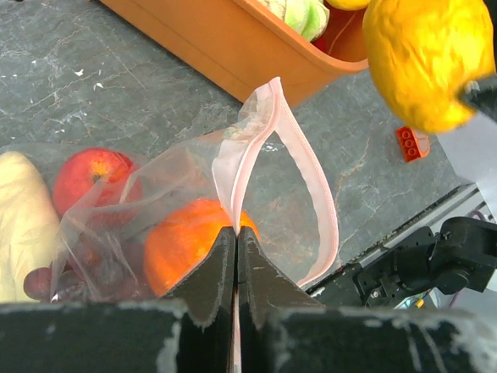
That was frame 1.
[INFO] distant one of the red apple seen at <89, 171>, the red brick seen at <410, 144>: red brick
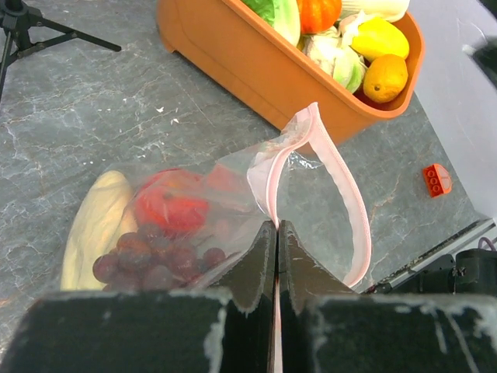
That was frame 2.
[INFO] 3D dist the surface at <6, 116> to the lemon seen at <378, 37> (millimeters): 491
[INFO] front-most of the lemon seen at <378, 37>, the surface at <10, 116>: surface at <10, 116>
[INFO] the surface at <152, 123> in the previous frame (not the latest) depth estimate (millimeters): 440
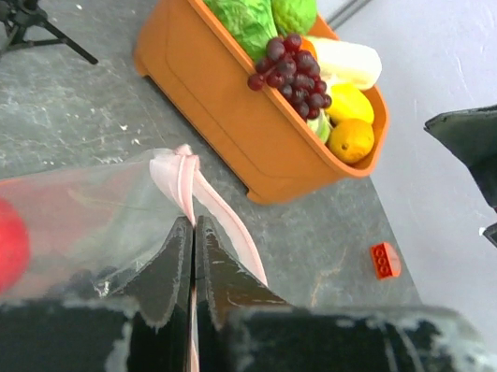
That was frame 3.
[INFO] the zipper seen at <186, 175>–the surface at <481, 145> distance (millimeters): 246
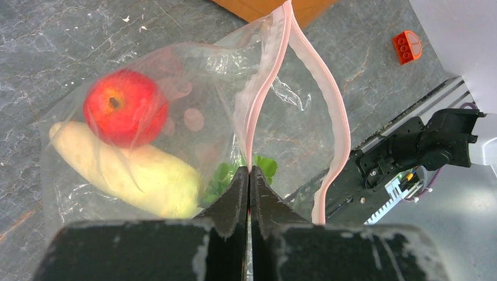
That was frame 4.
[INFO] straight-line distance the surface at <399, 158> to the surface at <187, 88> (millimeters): 393
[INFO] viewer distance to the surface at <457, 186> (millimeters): 560
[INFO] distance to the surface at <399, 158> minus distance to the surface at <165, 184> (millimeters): 159
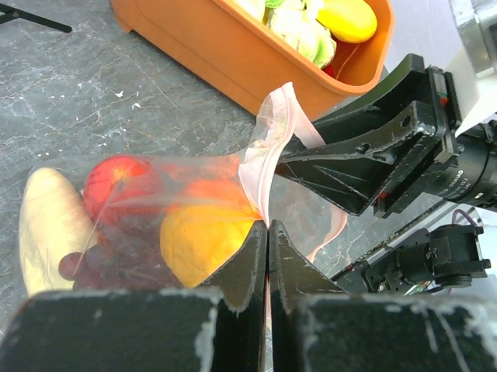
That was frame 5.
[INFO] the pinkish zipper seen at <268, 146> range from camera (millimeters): 165
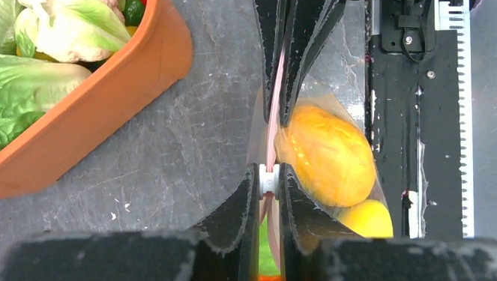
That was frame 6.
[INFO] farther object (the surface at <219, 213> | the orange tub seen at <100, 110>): orange tub seen at <100, 110>
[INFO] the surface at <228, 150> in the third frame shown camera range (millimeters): 584
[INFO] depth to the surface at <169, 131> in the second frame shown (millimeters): 473
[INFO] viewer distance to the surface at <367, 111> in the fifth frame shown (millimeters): 232
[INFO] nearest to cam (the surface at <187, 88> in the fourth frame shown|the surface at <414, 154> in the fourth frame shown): surface at <187, 88> in the fourth frame shown
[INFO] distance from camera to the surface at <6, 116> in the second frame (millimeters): 401
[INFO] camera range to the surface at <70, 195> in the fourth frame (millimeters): 320
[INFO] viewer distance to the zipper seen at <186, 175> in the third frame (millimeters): 142
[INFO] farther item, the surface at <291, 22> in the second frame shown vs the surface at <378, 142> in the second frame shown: surface at <378, 142> in the second frame shown
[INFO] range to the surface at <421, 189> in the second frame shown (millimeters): 647
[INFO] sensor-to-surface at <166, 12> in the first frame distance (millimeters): 399
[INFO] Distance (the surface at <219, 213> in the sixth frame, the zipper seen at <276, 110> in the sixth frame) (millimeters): 81
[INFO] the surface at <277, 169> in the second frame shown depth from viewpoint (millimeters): 155
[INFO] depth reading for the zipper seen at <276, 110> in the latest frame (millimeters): 158
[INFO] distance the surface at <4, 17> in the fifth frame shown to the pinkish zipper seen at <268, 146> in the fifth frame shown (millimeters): 396
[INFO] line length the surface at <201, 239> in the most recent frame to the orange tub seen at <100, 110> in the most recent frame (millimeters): 375
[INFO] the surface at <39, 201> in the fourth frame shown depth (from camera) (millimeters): 311
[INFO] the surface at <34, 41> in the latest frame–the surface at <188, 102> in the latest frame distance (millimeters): 190
